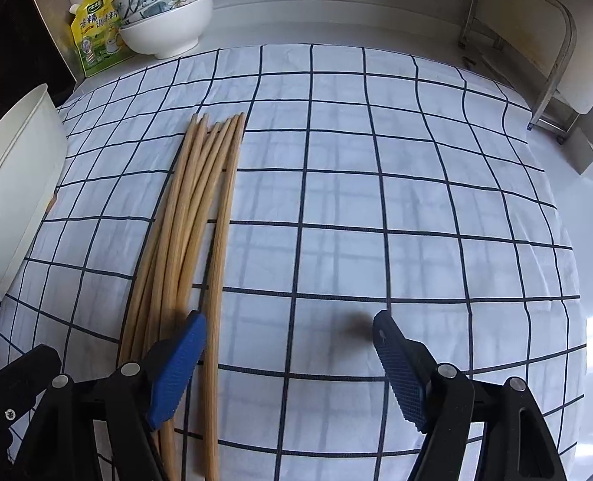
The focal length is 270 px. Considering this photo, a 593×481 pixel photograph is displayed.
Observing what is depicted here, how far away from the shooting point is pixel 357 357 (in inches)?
4.41

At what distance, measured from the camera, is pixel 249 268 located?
0.438 ft

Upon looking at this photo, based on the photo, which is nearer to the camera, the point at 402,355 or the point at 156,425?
the point at 156,425

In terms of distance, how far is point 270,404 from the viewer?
104 mm

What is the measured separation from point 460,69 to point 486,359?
25.0 cm

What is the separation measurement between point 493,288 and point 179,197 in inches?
7.38

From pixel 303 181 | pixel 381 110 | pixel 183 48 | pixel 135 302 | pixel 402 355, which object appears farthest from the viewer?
pixel 183 48

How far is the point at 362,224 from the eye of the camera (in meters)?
0.142

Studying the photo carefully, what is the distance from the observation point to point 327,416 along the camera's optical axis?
0.100 metres

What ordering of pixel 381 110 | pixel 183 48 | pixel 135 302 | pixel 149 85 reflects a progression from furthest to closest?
pixel 183 48 → pixel 149 85 → pixel 381 110 → pixel 135 302

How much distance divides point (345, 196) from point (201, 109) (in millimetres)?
146

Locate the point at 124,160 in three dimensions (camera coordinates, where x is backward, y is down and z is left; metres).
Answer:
(-0.177, -0.067, 0.139)

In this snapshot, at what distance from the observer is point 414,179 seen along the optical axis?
15.4cm

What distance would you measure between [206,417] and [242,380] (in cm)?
2.6

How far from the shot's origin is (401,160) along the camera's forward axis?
162 millimetres

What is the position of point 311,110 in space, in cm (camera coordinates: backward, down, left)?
(-18.7, -10.0, -1.2)

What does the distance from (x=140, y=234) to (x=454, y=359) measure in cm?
19.0

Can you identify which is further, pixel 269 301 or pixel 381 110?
pixel 381 110

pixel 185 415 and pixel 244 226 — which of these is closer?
pixel 185 415

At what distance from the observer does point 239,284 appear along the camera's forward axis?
0.426 feet

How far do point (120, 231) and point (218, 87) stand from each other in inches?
6.06

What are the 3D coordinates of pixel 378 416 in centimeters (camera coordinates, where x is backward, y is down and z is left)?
(-9.8, 8.0, -3.8)

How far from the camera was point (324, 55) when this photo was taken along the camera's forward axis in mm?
195
